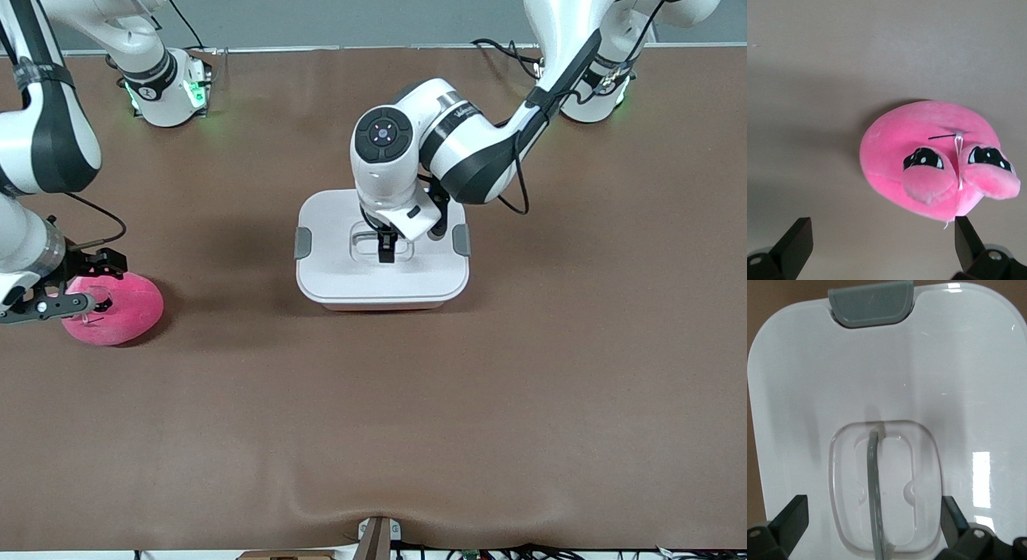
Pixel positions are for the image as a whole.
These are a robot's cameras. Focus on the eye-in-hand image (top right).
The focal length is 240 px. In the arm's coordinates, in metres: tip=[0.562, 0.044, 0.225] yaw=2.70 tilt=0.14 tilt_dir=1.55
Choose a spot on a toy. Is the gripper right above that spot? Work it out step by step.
Toy: pixel (904, 150)
Going straight down, the gripper lands at: (883, 160)
Error right in the picture ≈ 0.024 m
Error up in the picture ≈ 0.016 m
Picture right, in the arm's axes = (cos(yaw), sin(yaw)) = (cos(2.70), sin(2.70)) = (-0.904, 0.427)
Picture up, in the arm's axes = (-sin(yaw), cos(yaw)) = (-0.427, -0.904)
Move = error right × picture right + error up × picture up = 0.024 × (-0.904, 0.427) + 0.016 × (-0.427, -0.904) = (-0.029, -0.004) m
Goal = tip + move = (0.562, 0.044) + (-0.029, -0.004) = (0.533, 0.040) m
Length of the move = √((-0.029)² + (-0.004)²) = 0.029 m
Lined up (within 0.02 m)? 0.029 ≥ 0.02, so no
